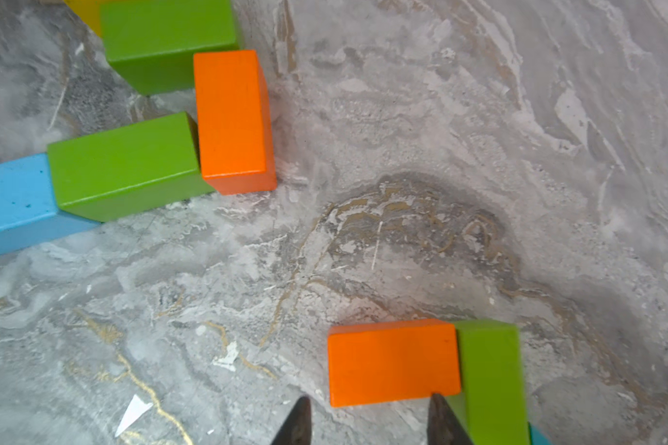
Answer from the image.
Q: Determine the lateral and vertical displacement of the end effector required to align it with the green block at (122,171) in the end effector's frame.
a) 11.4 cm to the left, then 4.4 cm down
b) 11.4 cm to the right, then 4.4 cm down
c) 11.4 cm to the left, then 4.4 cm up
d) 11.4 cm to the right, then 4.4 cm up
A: c)
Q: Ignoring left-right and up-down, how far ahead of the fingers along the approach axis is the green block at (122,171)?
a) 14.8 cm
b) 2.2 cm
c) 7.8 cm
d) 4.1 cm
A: c)
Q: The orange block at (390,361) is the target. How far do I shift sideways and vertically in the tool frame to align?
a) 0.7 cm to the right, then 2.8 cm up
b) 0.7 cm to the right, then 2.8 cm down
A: b)
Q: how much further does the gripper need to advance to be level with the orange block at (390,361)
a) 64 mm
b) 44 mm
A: b)
